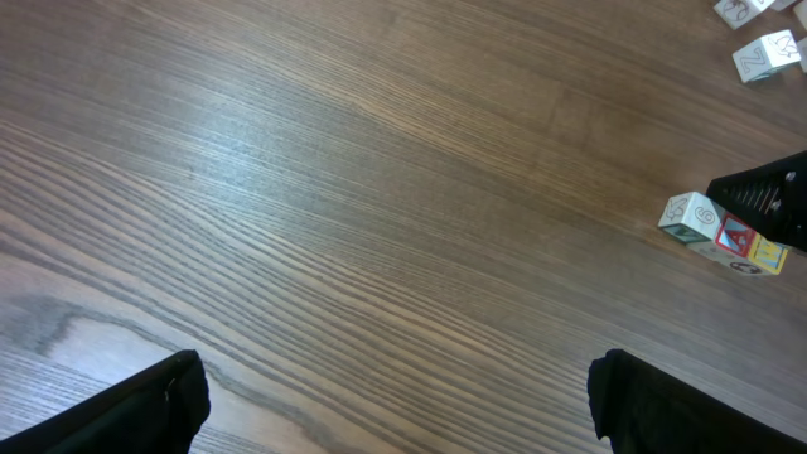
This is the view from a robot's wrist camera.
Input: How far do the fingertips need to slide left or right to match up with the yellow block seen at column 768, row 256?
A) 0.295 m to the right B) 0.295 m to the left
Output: A) 0.295 m to the right
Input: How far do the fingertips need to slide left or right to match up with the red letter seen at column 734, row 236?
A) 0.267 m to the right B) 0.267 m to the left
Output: A) 0.267 m to the right
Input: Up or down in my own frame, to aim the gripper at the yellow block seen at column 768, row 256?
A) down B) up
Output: A) down
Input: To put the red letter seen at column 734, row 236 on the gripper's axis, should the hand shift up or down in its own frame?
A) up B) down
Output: B) down
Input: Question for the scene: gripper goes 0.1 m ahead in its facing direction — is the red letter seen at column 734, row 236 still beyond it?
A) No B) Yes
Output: B) Yes
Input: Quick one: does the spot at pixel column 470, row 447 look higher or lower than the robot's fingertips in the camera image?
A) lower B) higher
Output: A) lower
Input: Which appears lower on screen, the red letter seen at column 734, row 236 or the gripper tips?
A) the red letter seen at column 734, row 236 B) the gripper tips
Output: B) the gripper tips
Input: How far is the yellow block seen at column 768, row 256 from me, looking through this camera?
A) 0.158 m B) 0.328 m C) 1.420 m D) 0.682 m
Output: B) 0.328 m
